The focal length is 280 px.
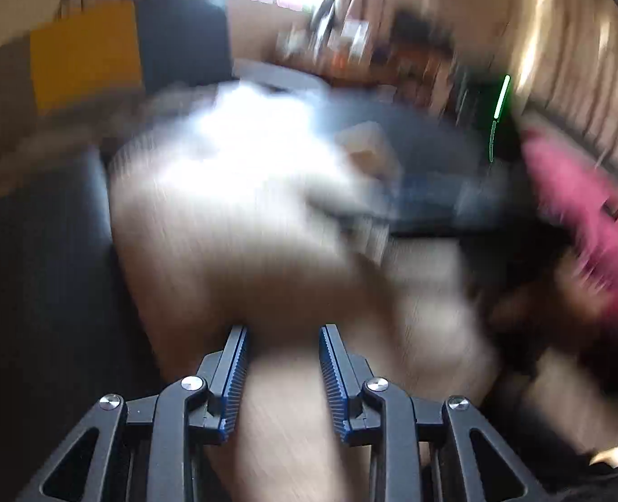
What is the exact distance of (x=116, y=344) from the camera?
128mm

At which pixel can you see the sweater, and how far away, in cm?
(245, 236), 11.9 cm

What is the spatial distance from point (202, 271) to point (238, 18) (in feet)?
5.22

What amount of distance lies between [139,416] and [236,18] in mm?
1650

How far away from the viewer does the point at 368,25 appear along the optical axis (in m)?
1.20

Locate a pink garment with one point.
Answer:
[583,213]

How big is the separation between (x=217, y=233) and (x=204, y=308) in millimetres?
34

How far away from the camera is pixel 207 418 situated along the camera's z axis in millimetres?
62

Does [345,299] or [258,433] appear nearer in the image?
[258,433]

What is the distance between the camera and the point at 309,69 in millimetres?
1240

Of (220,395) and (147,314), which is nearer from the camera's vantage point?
(220,395)

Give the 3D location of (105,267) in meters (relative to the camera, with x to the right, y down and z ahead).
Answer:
(-0.150, 0.012, 0.165)

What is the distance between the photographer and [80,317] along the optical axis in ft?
0.43

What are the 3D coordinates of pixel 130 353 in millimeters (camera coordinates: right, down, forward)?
(-102, 60, 127)

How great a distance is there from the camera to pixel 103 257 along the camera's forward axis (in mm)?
171

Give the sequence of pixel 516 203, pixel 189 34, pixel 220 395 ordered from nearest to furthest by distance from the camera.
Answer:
pixel 220 395 → pixel 516 203 → pixel 189 34

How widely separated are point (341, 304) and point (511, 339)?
118 mm

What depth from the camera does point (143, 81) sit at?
65.3 centimetres

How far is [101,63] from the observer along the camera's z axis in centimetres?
51.9
